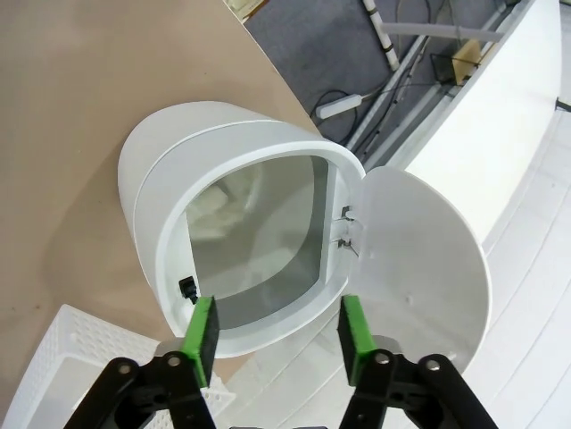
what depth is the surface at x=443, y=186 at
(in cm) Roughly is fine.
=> ~56 cm
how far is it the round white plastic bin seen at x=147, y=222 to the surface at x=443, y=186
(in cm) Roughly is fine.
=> ~56 cm
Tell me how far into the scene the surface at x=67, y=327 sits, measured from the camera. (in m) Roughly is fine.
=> ~0.21 m
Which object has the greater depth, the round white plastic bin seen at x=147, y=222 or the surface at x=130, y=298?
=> The surface at x=130, y=298
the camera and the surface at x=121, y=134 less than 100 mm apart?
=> No
